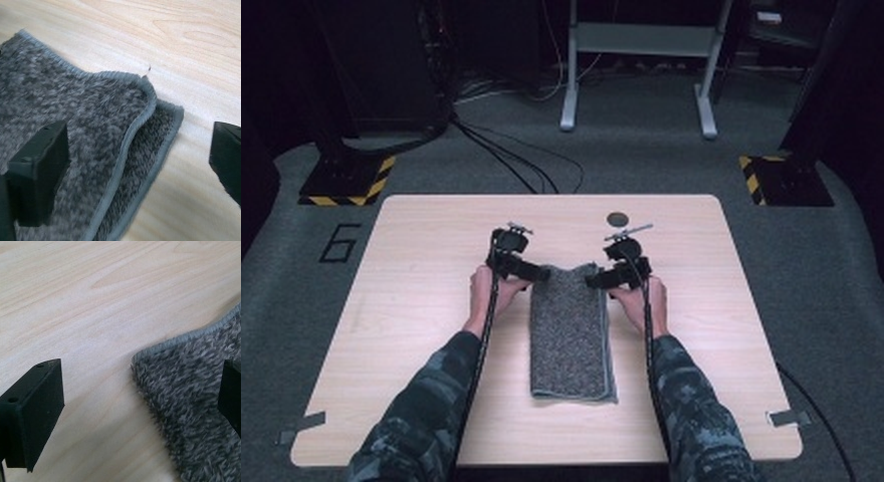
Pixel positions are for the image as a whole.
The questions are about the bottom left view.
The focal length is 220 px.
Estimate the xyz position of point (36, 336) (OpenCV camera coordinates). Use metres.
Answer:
(-0.051, -0.015, 0.133)

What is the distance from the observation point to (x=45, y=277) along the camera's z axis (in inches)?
5.81

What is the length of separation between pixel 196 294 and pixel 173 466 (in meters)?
0.116

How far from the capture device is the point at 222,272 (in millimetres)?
167

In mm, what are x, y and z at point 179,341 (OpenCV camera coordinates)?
(34, -11, 125)

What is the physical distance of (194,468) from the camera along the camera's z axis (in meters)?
0.113

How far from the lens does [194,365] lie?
0.119 metres

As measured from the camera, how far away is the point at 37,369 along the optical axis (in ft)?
0.282

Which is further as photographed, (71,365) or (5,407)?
(71,365)

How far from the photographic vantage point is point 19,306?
138 mm

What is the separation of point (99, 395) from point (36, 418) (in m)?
0.055

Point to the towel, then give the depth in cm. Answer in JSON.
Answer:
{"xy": [212, 357], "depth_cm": 12.2}

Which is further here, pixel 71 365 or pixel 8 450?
pixel 71 365

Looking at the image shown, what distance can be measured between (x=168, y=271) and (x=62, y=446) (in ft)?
0.452

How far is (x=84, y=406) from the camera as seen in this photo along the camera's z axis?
12.2 cm

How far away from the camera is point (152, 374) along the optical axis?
0.395 feet

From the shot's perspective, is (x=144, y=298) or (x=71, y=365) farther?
(x=144, y=298)

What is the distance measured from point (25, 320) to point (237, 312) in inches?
5.23
